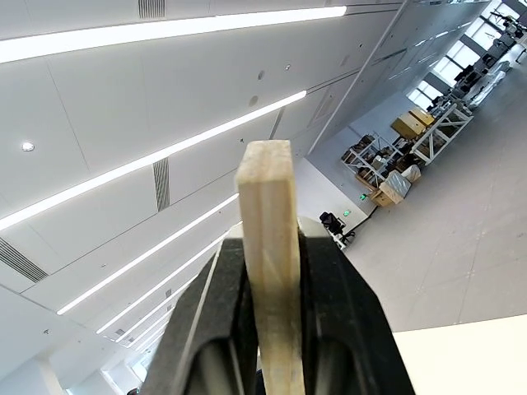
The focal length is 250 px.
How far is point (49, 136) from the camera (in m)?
1.604
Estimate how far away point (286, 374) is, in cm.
8.2
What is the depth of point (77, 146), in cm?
178.0
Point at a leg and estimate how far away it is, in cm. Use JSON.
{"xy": [268, 230], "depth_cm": 6.3}
